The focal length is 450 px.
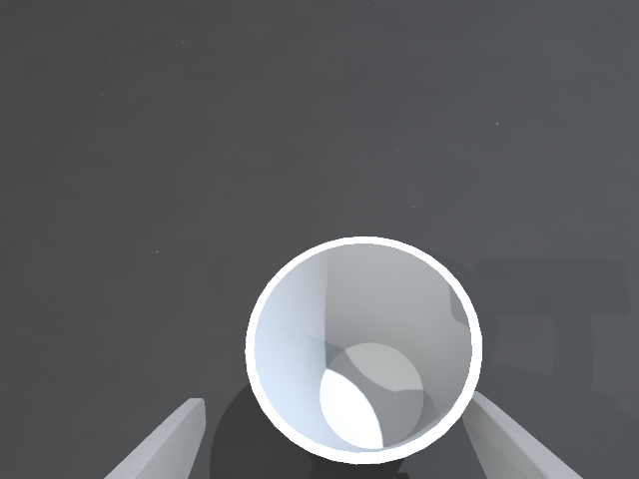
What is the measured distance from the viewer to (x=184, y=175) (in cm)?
31.7

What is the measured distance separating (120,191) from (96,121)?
8.8cm

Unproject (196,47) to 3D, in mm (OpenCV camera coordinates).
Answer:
(-110, -171, 402)

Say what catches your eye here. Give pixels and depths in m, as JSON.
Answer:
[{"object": "cup", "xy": [363, 350], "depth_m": 0.225}]

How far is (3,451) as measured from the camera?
22.8 cm

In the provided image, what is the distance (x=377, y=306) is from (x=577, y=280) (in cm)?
11.2

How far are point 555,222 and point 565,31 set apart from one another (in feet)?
0.588

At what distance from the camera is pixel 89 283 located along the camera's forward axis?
278 mm

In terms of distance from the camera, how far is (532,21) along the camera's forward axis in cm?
35.2

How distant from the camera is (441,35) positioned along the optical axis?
1.179ft

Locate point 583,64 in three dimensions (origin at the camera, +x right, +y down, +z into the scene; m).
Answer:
(0.187, -0.124, 0.318)

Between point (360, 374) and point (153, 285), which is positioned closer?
point (360, 374)

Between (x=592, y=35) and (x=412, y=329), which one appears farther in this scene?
(x=592, y=35)

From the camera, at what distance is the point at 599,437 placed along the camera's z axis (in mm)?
194

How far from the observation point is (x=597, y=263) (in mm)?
236

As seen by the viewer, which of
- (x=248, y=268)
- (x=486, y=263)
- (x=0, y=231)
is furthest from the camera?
(x=0, y=231)

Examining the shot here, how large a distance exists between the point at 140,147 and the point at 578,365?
1.032ft

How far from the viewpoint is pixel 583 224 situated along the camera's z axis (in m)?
0.250
